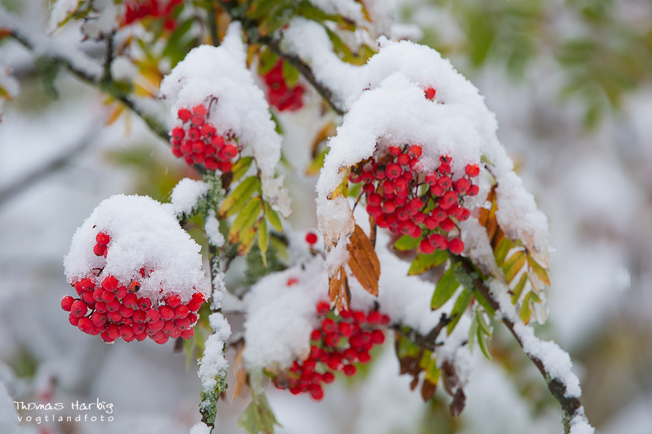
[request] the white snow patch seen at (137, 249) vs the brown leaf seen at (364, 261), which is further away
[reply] brown leaf
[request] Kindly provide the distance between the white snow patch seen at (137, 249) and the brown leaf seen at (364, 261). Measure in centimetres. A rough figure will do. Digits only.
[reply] 17
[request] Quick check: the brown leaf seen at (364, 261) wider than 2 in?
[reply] no
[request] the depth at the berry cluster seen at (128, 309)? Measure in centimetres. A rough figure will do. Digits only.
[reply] 41
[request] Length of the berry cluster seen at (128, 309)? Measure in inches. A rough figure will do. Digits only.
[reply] 3
